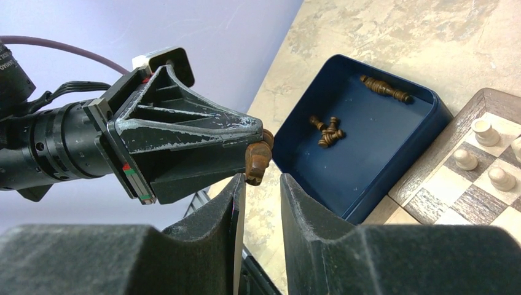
Q: Looking at the image, how far left or right of the fingertips is the blue tray at pixel (x=346, y=174), in centimeters?
A: Right: 11.4 centimeters
Q: Tell me whether the board at pixel (x=447, y=195) is left or right of the end effector.
A: Right
